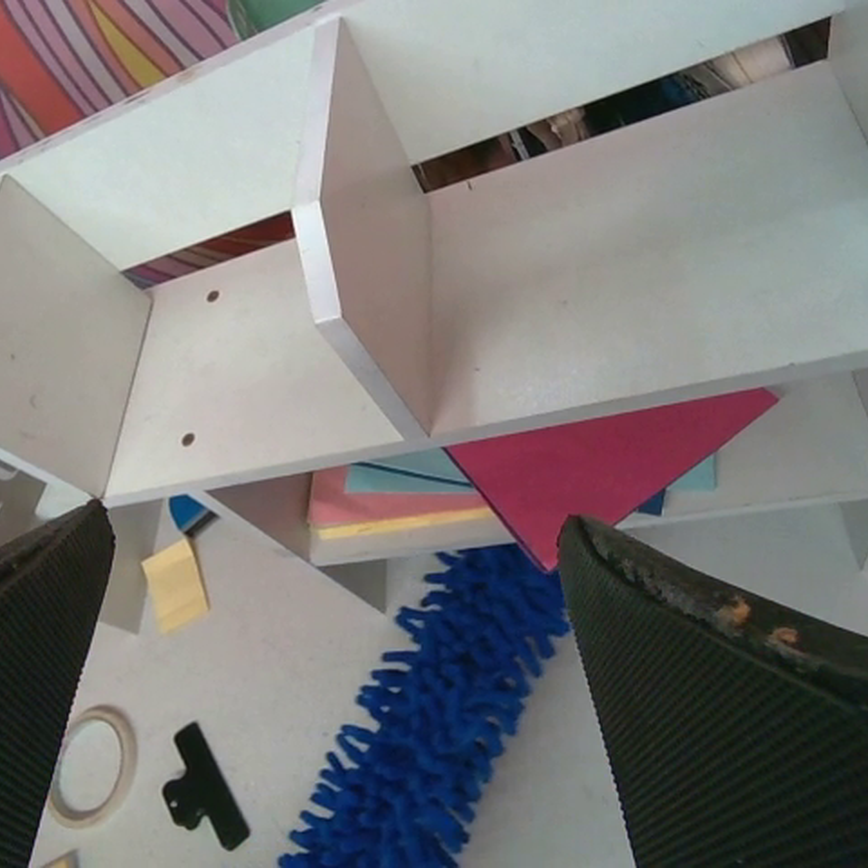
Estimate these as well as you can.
How long is the yellow sticky block at column 172, row 574, as best you can tell? Use millimetres. Digits only. -> 75
Depth to the yellow sticky block at column 172, row 574, please. Use millimetres. Digits only. -> 658
